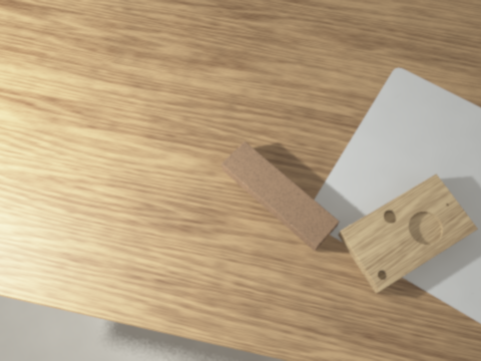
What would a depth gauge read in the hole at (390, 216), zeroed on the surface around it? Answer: 1 centimeter
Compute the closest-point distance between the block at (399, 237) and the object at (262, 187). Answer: 1 centimeter
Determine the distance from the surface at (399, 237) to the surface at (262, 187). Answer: 20 centimeters
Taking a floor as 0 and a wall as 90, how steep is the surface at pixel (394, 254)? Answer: 0 deg
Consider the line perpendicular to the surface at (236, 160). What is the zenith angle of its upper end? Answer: 0 deg
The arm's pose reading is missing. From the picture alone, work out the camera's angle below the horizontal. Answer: 70 deg
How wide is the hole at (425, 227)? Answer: 5 centimeters
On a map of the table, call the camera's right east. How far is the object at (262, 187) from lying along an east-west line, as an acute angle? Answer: 44 deg
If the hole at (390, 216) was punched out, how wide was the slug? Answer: 2 centimeters
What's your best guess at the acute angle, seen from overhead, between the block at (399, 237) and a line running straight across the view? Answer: 29 deg
